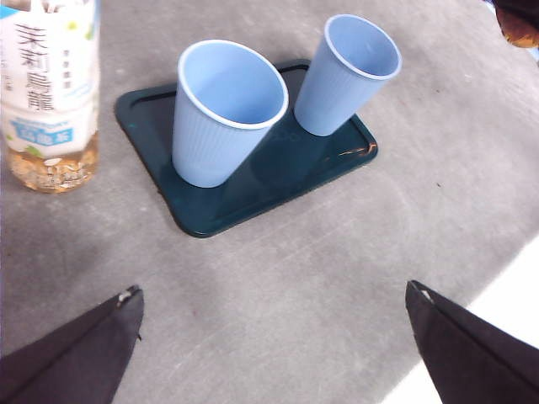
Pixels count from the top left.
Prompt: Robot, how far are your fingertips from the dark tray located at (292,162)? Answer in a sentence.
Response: The fingertips are 11.8 inches from the dark tray.

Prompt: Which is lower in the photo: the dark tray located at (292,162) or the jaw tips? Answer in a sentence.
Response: In the photo, the jaw tips appear lower than the dark tray located at (292,162).

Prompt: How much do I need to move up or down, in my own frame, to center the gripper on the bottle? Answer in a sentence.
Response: You need 3.1 inches up.

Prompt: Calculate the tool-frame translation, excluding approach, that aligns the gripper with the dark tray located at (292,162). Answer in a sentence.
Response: It's 0.7 inches to the right and 1.3 inches down.

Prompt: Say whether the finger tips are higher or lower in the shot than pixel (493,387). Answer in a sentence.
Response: In the shot, the finger tips appear higher than pixel (493,387).

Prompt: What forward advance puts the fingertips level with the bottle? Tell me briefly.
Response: Roughly 3.9 inches ahead of the tips.

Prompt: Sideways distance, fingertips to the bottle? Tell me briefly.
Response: Just about 4.4 inches to the left.

